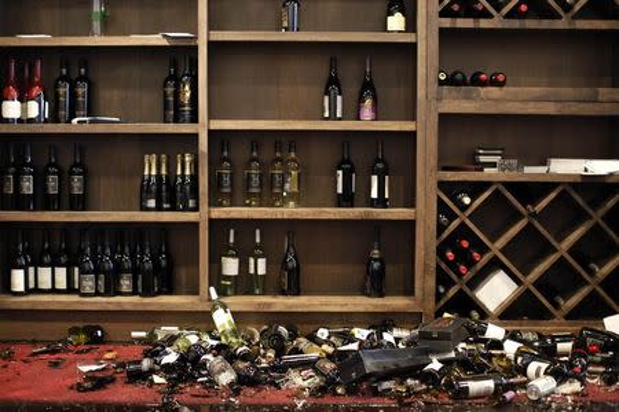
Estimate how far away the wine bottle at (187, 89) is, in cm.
442.6
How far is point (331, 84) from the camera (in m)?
4.492
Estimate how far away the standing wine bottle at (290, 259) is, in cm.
458.2
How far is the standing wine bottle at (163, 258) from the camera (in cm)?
456.6
